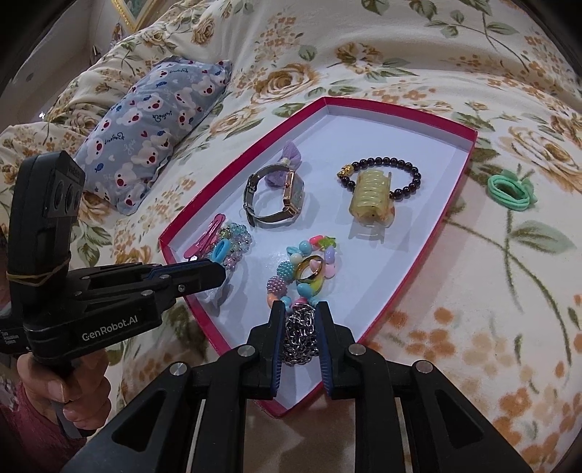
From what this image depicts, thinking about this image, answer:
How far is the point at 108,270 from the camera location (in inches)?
5.14

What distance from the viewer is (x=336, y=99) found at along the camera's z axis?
25.4 centimetres

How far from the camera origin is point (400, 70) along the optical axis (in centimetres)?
30.3

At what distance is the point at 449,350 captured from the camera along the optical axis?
94 millimetres

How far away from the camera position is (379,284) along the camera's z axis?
13.7cm

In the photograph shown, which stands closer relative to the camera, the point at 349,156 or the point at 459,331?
the point at 459,331

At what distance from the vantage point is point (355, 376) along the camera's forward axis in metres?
0.07

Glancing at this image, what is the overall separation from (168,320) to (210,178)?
22.8cm

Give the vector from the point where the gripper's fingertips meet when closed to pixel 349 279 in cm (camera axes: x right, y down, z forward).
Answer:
(3.5, -1.6, 1.8)

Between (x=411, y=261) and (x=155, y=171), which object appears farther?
(x=155, y=171)

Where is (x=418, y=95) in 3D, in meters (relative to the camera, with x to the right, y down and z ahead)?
(0.195, -0.245, 0.253)

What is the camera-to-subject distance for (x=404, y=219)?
0.15 meters

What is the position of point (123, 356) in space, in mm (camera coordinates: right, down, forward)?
(-204, 126, 183)

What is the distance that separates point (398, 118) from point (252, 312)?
25.6 centimetres

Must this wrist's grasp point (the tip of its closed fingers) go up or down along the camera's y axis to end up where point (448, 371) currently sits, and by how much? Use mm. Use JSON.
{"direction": "down", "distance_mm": 30}

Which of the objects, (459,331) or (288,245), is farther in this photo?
(288,245)

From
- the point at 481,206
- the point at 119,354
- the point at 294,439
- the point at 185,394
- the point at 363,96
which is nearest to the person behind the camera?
the point at 185,394

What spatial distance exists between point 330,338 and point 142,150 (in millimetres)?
593

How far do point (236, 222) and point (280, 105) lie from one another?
337mm

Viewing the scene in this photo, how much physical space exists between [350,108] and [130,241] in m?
0.45

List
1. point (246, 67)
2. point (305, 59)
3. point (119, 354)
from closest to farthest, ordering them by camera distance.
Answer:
1. point (119, 354)
2. point (305, 59)
3. point (246, 67)

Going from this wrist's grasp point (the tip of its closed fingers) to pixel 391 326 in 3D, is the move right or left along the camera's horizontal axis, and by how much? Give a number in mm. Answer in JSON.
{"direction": "right", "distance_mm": 56}

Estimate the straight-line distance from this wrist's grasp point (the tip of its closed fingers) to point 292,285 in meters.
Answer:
0.03

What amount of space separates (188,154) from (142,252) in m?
0.28

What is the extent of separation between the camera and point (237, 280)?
0.584 ft

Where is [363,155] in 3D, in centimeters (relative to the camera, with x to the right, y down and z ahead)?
(7.0, -9.6, 20.8)

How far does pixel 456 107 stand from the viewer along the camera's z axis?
0.21 meters
